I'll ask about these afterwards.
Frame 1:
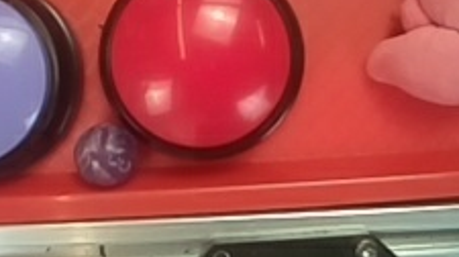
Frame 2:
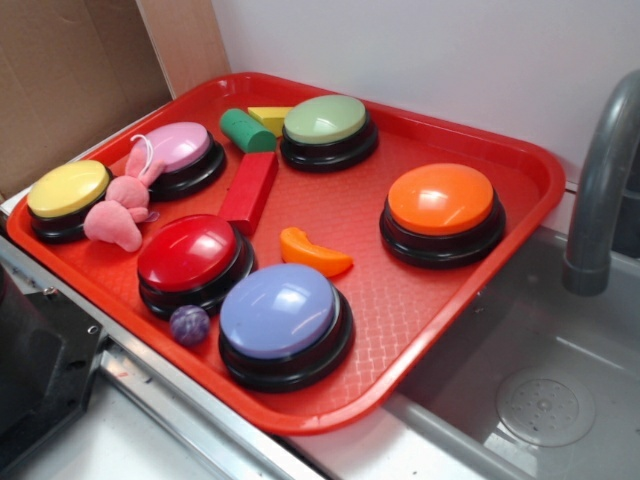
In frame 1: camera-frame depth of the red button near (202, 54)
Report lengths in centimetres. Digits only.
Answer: 26.4
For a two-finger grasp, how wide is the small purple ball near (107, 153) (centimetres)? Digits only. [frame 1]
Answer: 2.6
